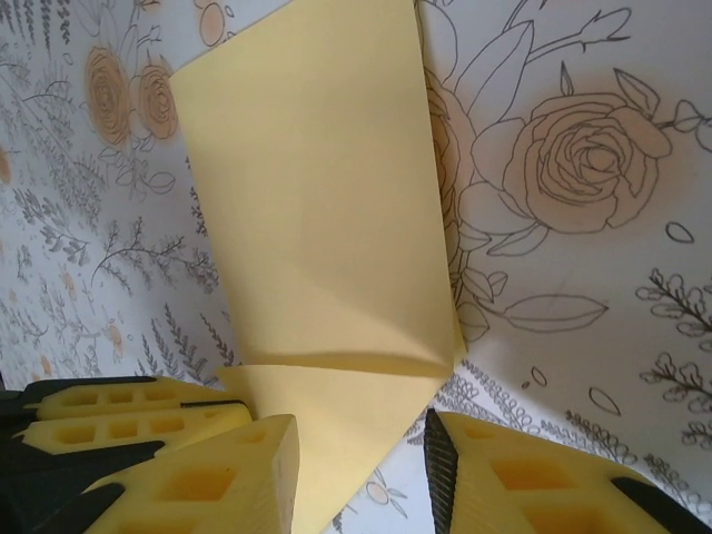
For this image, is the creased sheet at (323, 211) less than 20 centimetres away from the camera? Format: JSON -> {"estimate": true}
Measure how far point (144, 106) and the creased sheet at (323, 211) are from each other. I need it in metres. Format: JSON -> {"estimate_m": 0.099}
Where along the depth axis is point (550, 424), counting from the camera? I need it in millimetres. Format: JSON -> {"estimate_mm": 97}
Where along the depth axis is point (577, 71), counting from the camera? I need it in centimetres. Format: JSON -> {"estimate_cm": 7.7}
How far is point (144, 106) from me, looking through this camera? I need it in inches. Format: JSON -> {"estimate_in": 6.6}
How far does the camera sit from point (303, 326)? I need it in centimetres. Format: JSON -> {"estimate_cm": 13.7}
